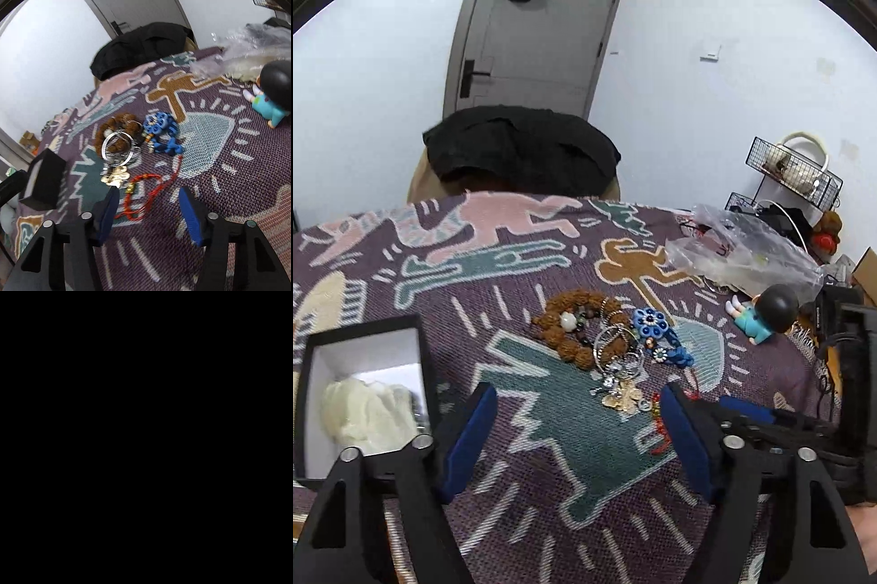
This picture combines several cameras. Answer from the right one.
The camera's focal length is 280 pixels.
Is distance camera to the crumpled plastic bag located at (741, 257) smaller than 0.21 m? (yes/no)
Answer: No
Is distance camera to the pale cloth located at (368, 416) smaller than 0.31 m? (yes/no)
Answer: Yes
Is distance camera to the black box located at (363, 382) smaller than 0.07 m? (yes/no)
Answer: No
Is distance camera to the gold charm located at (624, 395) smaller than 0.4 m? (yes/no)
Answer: Yes
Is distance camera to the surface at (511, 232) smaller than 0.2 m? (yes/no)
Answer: No
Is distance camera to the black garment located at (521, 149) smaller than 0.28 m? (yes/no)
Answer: No
